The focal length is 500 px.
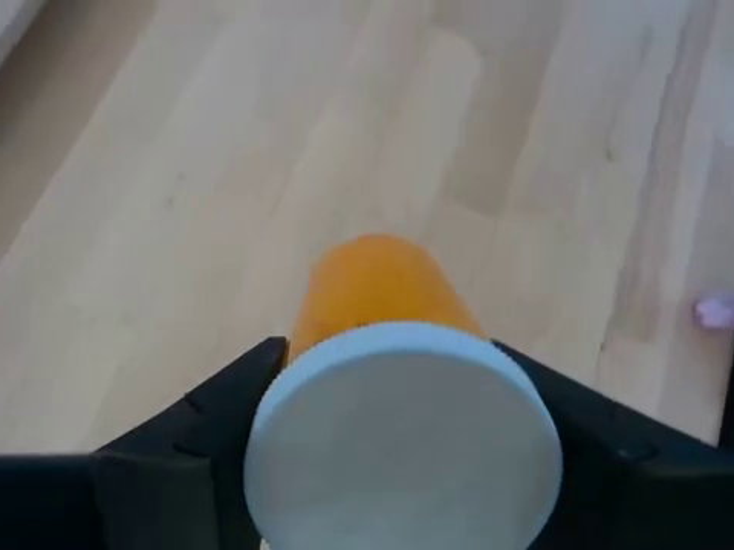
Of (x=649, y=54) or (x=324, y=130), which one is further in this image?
(x=649, y=54)

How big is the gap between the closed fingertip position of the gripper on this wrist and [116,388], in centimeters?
23.6

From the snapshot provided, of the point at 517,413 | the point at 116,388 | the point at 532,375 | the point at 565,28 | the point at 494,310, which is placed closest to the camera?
the point at 517,413

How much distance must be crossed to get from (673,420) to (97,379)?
0.370 metres

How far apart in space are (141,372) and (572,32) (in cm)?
40.6

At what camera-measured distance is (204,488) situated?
0.184 ft

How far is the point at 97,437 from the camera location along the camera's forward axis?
0.904 feet

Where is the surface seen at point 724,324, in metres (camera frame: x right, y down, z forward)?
(0.240, 0.034, 0.345)

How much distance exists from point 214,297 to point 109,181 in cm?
10.4

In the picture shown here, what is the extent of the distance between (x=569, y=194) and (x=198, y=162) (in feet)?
0.861

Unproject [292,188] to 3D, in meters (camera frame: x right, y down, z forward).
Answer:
(-0.051, -0.058, 0.331)

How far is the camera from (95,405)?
0.916ft

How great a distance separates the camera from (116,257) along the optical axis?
11.85 inches

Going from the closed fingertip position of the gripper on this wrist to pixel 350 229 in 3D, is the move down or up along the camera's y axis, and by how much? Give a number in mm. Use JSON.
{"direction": "up", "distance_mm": 50}

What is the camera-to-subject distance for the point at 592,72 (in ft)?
1.297

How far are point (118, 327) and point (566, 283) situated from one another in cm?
29.5

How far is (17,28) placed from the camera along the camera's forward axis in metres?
0.284

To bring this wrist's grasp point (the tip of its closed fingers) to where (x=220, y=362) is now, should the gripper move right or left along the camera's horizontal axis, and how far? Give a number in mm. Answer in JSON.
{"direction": "left", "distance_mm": 93}

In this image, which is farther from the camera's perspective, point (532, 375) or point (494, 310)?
point (494, 310)

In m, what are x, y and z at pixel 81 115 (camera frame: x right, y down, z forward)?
(-0.191, -0.107, 0.318)

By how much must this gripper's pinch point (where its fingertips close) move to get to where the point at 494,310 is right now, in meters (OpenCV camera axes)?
(0.081, 0.004, 0.225)

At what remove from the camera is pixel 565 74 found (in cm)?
39.1

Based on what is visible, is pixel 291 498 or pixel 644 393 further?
pixel 644 393

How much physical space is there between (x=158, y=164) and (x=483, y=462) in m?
0.311

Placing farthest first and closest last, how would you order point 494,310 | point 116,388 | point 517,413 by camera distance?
point 494,310 > point 116,388 > point 517,413

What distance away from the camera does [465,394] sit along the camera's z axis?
66mm

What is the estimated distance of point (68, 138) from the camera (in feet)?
1.027
